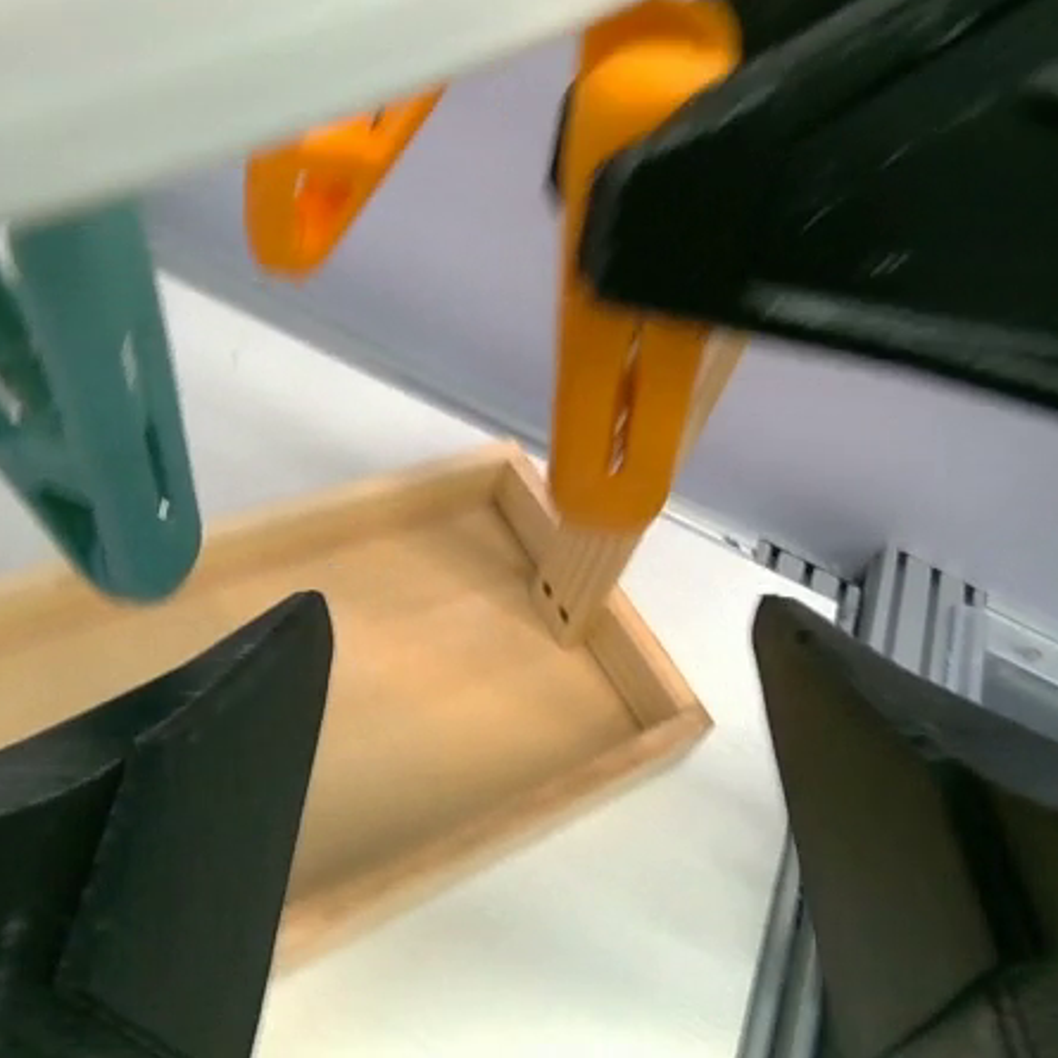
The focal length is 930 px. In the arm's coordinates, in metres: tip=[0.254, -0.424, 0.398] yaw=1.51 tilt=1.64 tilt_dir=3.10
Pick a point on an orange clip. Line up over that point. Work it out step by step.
Orange clip: at (310, 184)
Where the gripper would land: (548, 621)
Offset right in the picture ≈ -0.051 m
Offset up in the picture ≈ 0.056 m
Picture right, in the arm's axes = (cos(yaw), sin(yaw)) = (cos(1.51), sin(1.51)) = (0.061, 0.998)
Picture up, in the arm's axes = (-sin(yaw), cos(yaw)) = (-0.998, 0.061)
Move = offset right × picture right + offset up × picture up = -0.051 × (0.061, 0.998) + 0.056 × (-0.998, 0.061) = (-0.059, -0.047) m
Goal = tip + move = (0.254, -0.424) + (-0.059, -0.047) = (0.195, -0.471) m
Length of the move = √((-0.059)² + (-0.047)²) = 0.075 m
Lined up before the move (within 0.02 m)? 0.075 ≥ 0.02, so no
